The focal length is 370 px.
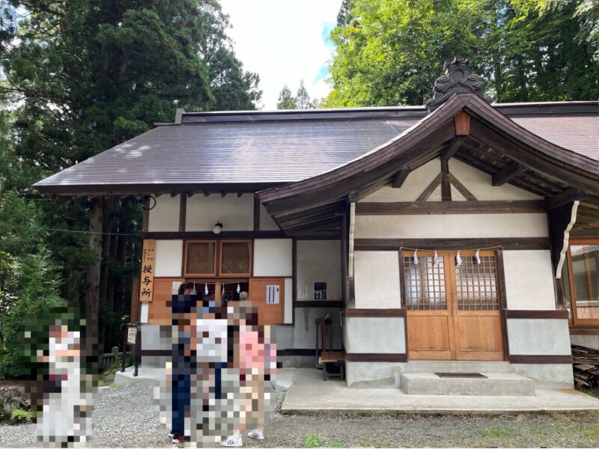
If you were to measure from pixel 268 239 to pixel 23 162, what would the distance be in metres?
8.61

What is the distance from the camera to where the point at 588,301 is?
25.3 feet

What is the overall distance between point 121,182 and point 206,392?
498 centimetres

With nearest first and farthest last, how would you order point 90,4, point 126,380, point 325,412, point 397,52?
point 325,412
point 126,380
point 90,4
point 397,52

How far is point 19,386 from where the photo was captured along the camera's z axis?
6.11 metres

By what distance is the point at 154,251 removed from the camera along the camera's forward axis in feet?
26.1

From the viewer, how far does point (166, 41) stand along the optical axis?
12477 mm

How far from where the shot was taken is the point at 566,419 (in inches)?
182

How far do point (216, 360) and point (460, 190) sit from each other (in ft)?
15.8

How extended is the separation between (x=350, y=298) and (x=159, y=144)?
21.3ft

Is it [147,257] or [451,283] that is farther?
[147,257]

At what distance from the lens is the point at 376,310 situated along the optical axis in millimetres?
5887

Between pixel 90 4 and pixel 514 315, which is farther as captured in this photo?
pixel 90 4

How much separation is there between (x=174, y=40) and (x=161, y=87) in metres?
1.85

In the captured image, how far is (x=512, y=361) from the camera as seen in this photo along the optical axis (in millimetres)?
5770

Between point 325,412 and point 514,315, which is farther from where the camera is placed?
point 514,315

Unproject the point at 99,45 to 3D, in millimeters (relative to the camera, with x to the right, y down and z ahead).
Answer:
(-7040, -6326, 13016)

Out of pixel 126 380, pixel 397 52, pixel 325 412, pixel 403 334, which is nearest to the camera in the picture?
pixel 325 412

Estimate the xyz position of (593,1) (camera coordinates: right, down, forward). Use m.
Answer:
(7.84, -5.96, 9.84)

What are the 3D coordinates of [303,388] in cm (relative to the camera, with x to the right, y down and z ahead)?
(6, 258, 579)

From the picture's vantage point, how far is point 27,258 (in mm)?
7613

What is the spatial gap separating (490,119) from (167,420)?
5.94 meters

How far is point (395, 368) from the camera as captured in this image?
18.9 feet
